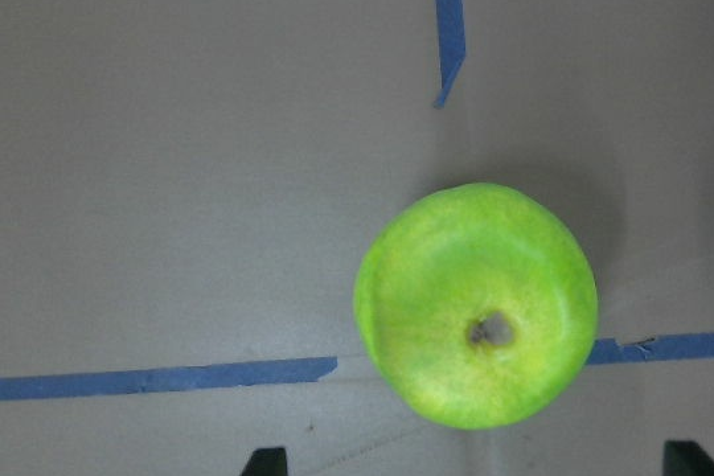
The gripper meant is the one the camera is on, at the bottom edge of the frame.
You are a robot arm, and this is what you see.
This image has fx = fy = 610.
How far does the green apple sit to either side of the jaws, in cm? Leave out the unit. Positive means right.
0.2

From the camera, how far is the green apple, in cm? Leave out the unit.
18.4

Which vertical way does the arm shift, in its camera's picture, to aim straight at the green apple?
up

